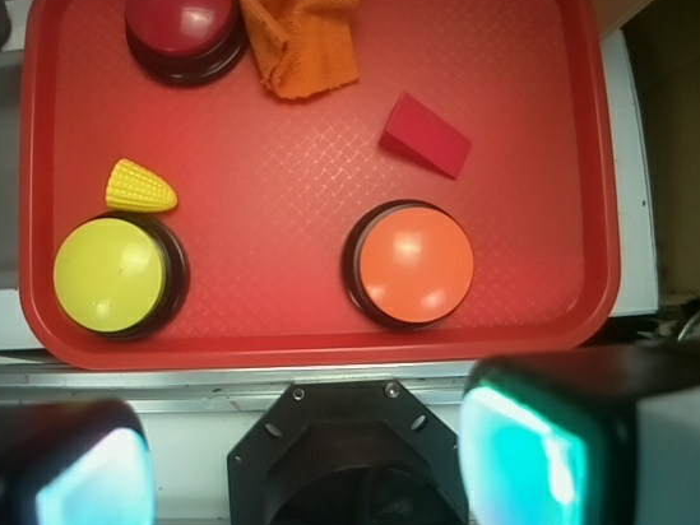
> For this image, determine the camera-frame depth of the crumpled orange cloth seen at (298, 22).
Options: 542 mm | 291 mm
291 mm
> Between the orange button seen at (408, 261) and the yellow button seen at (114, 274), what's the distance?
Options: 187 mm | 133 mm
187 mm
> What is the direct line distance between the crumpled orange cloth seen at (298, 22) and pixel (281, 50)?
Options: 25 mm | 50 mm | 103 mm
25 mm
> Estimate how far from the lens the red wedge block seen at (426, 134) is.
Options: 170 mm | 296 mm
296 mm
